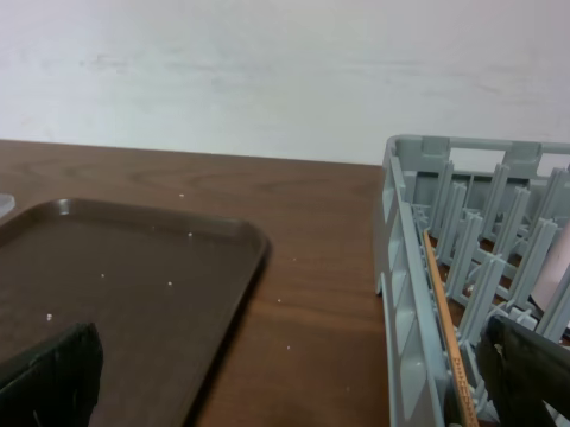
The gripper's remaining advance to be level with the brown serving tray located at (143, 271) is 0.248 m.
The left-right offset of the brown serving tray with respect to the end effector is 0.140 m to the left.
